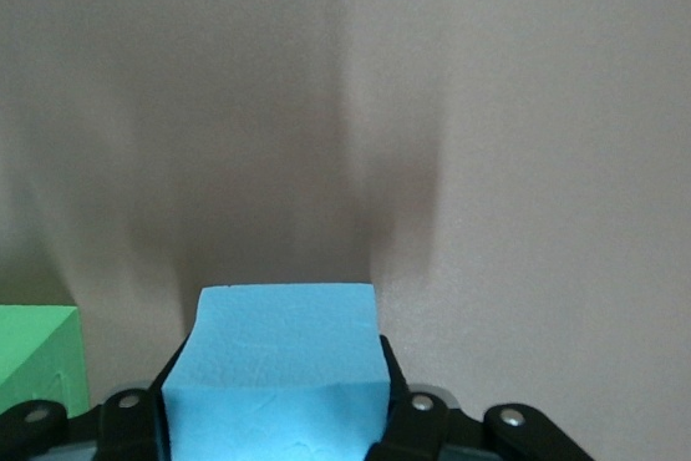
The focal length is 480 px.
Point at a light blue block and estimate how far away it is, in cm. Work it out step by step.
Position in the image: (277, 388)
Opposite edges: (164, 385), (389, 385)
Size in pixels = 389 − 164 = 225 px
Physical size ≈ 5.4 cm
Distance from the camera = focal length × physical size / size in pixels = 480 × 5.4 / 225 = 11.5 cm
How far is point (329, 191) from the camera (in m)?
0.162
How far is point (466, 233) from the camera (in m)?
0.166
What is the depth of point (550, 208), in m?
0.165
